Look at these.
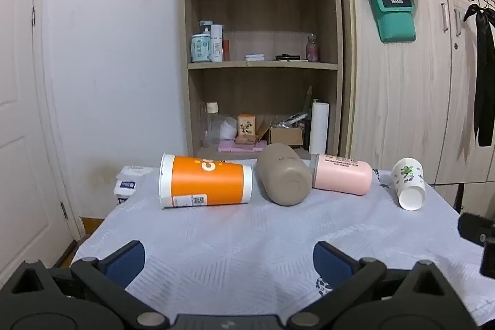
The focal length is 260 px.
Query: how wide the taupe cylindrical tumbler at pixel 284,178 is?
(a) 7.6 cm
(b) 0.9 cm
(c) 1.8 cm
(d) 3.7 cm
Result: a
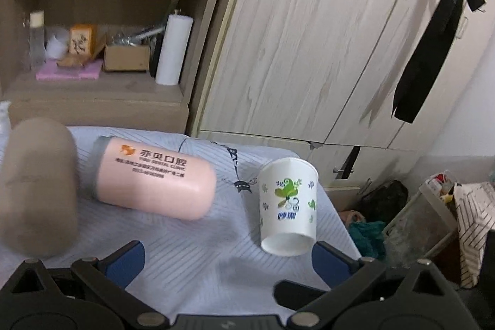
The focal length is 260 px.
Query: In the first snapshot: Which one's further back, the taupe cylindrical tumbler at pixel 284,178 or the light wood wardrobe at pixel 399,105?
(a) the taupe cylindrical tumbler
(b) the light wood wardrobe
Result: b
